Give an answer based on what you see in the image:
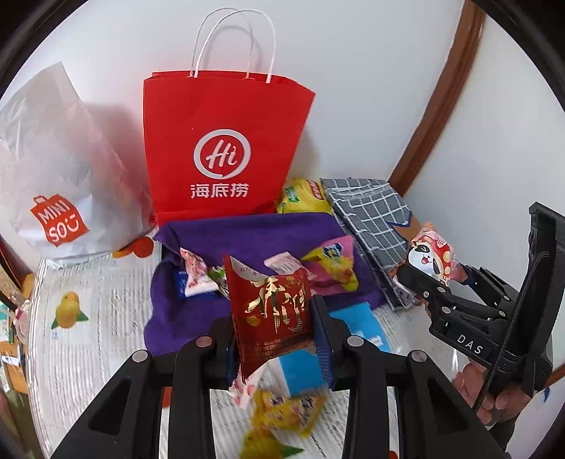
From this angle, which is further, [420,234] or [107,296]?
[107,296]

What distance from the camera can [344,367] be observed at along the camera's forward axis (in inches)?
2.53

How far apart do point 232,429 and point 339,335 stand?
0.732ft

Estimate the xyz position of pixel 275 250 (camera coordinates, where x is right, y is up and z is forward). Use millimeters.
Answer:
(-5, -8, 388)

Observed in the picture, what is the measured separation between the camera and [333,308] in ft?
0.98

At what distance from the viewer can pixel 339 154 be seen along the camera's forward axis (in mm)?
497

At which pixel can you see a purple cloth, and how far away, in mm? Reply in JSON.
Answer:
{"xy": [247, 233], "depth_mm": 393}

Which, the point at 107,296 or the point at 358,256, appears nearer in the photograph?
the point at 107,296

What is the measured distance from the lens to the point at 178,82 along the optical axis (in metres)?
0.18

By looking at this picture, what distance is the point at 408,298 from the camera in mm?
334

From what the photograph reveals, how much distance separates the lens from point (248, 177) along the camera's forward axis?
1.087 ft

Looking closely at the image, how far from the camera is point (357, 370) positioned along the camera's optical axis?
5.9 centimetres

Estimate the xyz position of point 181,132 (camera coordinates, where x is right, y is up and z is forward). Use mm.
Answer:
(-127, 148, 235)

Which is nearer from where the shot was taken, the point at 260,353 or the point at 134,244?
the point at 260,353

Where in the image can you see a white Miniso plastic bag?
[53,184]

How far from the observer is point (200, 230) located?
0.35m

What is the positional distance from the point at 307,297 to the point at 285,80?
1.140 feet

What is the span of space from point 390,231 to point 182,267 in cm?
45.5

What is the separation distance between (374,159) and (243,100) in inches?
18.17
